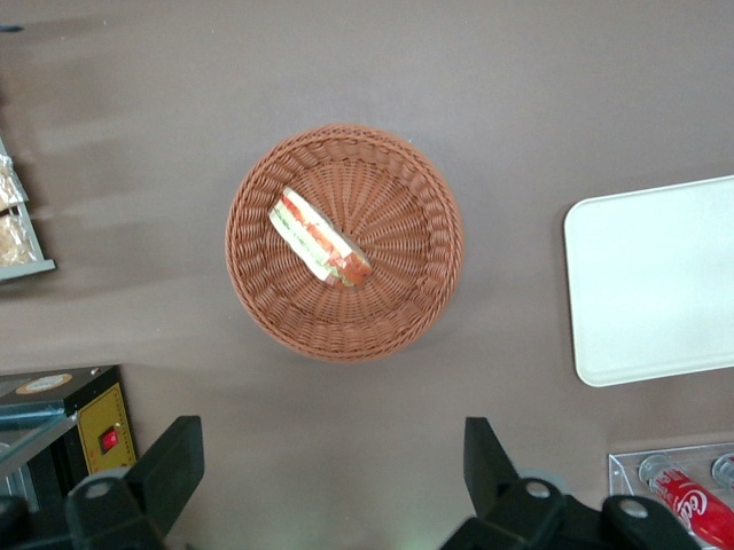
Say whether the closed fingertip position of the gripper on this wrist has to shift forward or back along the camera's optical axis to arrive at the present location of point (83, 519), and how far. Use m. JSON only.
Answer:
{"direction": "back", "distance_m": 0.069}

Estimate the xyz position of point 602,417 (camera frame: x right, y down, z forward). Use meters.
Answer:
(0.340, 0.200, 0.646)

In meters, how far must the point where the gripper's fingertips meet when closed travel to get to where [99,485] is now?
0.08

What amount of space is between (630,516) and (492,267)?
53.2 centimetres

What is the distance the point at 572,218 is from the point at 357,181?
0.29 metres

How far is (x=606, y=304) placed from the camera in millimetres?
613

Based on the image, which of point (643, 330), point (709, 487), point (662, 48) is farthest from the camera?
point (709, 487)

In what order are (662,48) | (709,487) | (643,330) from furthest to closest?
(709,487) > (643,330) > (662,48)

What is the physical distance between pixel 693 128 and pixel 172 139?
0.68m

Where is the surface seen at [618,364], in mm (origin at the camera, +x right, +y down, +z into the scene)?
(353, 120, 629)

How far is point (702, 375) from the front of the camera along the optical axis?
63.4 centimetres

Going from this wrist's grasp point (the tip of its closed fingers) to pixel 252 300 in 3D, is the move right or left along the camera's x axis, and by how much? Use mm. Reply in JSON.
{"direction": "left", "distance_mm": 137}

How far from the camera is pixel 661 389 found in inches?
25.12

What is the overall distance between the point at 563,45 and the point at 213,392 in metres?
0.66

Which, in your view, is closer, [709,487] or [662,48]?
[662,48]

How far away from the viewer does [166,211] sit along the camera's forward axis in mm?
597

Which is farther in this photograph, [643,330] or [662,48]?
[643,330]

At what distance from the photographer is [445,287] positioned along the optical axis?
21.91 inches

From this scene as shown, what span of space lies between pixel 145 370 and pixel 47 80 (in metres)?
0.40

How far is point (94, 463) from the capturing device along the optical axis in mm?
553

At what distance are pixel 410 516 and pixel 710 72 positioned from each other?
2.409 feet

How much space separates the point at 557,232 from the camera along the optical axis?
598 millimetres

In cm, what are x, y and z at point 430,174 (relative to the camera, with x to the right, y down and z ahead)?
(7.2, -12.7, 53.0)

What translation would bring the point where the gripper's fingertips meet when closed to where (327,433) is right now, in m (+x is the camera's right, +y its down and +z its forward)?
(-0.051, 0.173, 0.490)

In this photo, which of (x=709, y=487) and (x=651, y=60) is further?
(x=709, y=487)

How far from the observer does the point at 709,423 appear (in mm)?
647

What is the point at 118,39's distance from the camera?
55.9 centimetres
